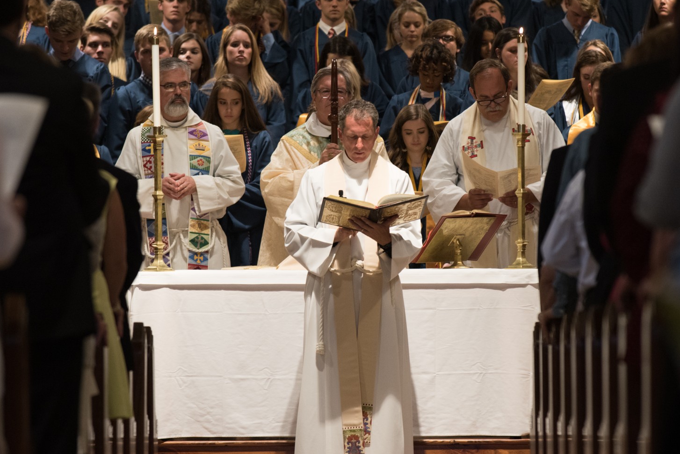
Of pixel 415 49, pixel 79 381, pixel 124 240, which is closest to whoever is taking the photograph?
pixel 79 381

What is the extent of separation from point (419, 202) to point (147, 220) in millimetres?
4292

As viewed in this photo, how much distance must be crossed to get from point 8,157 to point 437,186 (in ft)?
30.4

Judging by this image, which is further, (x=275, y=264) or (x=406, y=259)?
(x=275, y=264)

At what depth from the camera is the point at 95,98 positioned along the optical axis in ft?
25.8

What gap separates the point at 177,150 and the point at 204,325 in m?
3.15

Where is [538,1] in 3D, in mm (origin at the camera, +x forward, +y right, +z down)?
(24509, 1921, -2189)

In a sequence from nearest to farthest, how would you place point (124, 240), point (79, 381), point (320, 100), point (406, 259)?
point (79, 381) → point (124, 240) → point (406, 259) → point (320, 100)

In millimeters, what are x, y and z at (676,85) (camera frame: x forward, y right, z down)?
(5974, 797, -335)

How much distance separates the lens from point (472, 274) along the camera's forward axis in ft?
42.0

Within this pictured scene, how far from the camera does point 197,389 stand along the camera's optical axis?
12.7 m

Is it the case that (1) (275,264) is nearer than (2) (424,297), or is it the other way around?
(2) (424,297)

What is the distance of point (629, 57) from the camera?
7361 mm

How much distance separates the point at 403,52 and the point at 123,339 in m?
12.2

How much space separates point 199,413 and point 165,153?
335cm

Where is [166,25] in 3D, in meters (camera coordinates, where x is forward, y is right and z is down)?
(21.23, -1.45, -1.69)

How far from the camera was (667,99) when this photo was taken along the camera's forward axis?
6099 millimetres

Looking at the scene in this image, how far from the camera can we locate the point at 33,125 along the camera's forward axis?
18.4 feet

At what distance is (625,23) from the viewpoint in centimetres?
2173

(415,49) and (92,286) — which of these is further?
(415,49)

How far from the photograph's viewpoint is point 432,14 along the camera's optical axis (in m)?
23.1

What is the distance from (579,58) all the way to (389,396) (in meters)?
5.23

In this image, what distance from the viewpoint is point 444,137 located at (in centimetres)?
1526
